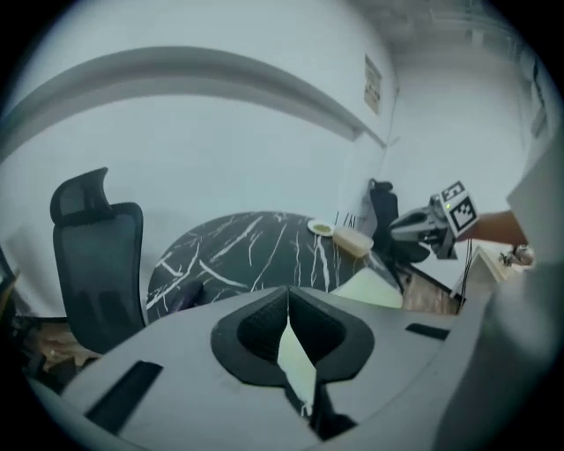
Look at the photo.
Question: depth of the towel at x=371, y=289 relative to pixel x=281, y=297, how much more
Answer: 228 mm.

Question: Pixel x=330, y=157 is it farther from camera than pixel x=307, y=276?
Answer: Yes.

Question: What is the depth value of pixel x=300, y=209?
Answer: 1103 mm.

Question: Can you tell how far pixel x=280, y=198 is from the camera?
Answer: 949 mm.

Question: Tell me how far into the scene pixel x=203, y=185 sits, measured from the camera.
Answer: 637 mm.

Question: dist pixel x=330, y=157 to the towel at x=371, y=289?
Answer: 1061 mm.

Question: Depth to pixel x=174, y=225, please.
Answer: 630 mm.

